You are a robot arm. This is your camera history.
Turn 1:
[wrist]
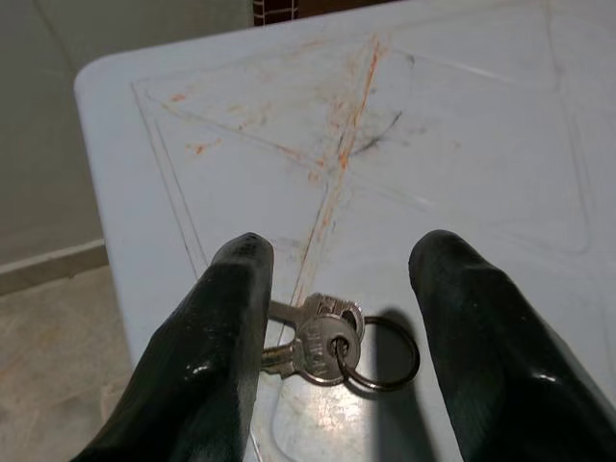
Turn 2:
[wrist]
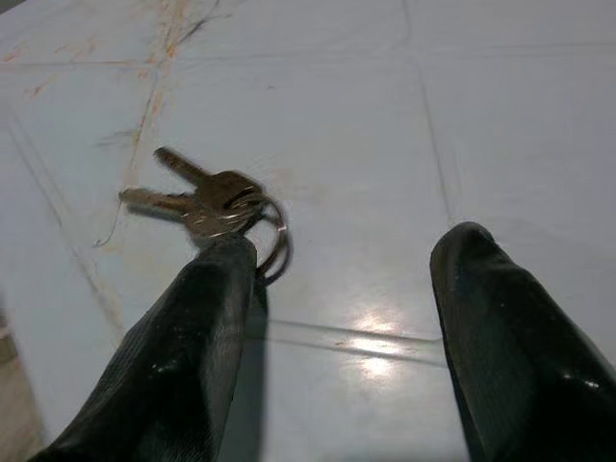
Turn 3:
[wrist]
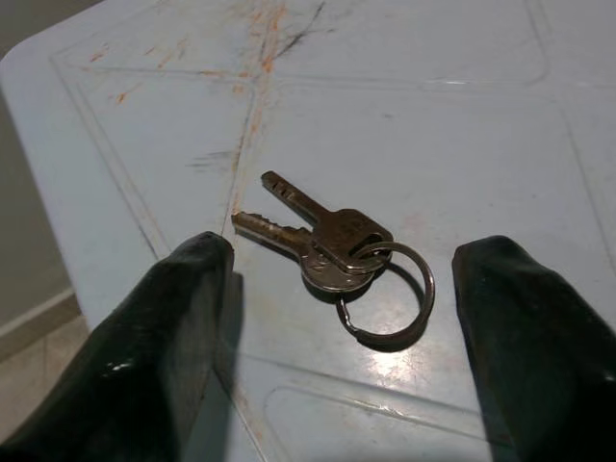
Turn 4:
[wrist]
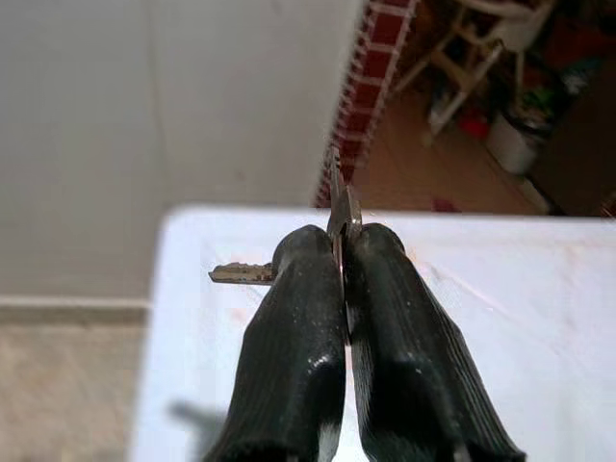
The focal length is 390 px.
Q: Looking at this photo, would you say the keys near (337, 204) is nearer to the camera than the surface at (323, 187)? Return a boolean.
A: True
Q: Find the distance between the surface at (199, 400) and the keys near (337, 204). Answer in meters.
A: ~0.125 m
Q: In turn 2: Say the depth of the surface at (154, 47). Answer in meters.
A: ~0.176 m
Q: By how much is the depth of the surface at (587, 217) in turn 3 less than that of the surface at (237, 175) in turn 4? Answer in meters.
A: 0.617 m
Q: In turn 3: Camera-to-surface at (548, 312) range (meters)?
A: ~0.066 m
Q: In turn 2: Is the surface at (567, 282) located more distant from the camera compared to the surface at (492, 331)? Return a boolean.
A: True
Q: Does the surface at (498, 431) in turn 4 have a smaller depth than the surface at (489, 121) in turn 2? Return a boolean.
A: True
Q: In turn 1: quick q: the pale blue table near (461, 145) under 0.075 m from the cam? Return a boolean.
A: False
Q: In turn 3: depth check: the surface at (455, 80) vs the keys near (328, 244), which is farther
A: The surface at (455, 80)
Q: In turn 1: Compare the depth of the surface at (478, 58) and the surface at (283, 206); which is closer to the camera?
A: The surface at (283, 206)
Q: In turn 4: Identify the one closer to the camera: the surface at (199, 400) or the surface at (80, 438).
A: The surface at (199, 400)
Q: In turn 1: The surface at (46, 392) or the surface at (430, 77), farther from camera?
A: The surface at (46, 392)
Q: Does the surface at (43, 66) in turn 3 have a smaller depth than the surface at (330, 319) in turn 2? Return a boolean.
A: False
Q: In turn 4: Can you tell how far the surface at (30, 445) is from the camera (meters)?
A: ~0.791 m
